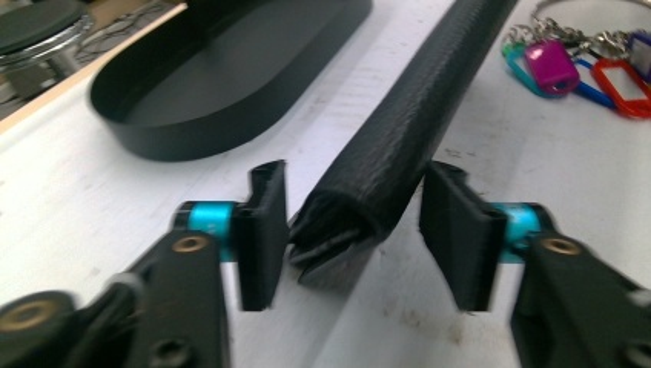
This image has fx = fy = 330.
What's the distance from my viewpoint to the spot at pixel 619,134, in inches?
7 in

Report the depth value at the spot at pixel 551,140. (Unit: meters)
0.18 m

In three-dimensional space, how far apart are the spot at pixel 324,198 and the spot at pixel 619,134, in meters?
0.18 m

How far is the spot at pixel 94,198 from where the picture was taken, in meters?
0.20 m

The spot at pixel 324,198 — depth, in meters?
0.10 m

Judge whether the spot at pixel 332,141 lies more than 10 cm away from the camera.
yes

